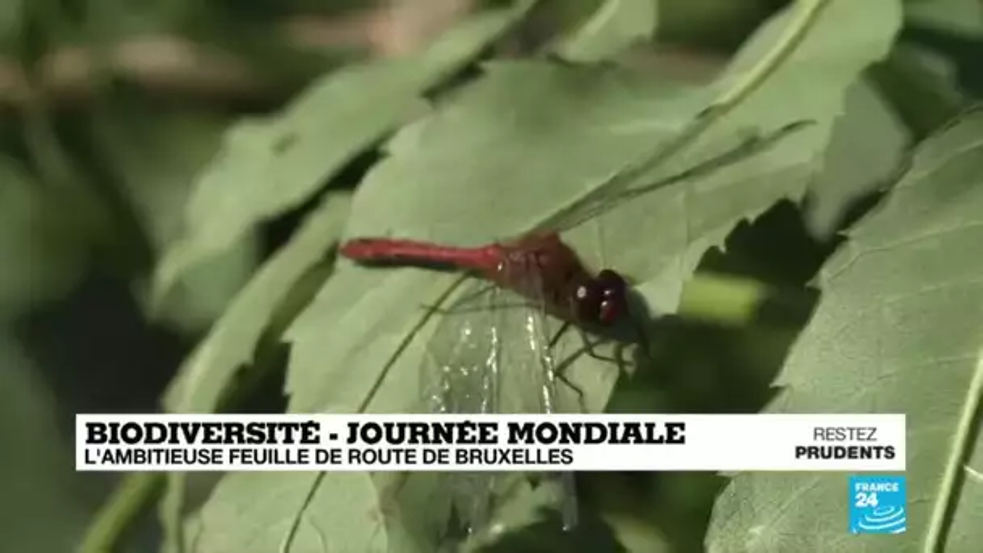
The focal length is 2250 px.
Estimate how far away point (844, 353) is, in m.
0.22
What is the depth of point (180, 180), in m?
0.35
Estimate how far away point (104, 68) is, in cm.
35.1
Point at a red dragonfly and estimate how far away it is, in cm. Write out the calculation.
Pixel: (518, 320)
Endpoints: (450, 489), (796, 123)
Size in pixels = √((796 - 450)² + (489 - 123)²) = 504 px
Physical size ≈ 5.6 cm
Distance from the camera = focal length × physical size / size in pixels = 2250 × 5.6 / 504 = 25.0 cm
